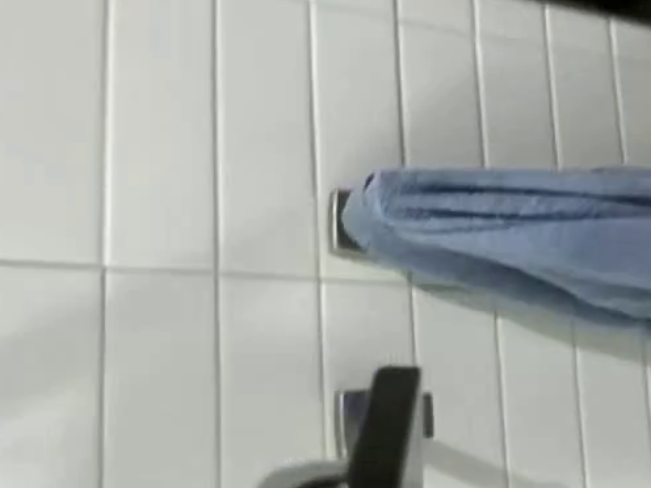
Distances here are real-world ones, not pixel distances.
Euclidean distance point x=263, y=353 to point x=395, y=278 ... 12.8 centimetres
Euclidean distance point x=265, y=33 to point x=58, y=181 ... 20.4 centimetres
Euclidean distance point x=189, y=116 to point x=490, y=474 ... 36.9 centimetres
point x=456, y=319 depth from viewpoint ... 79.9 centimetres
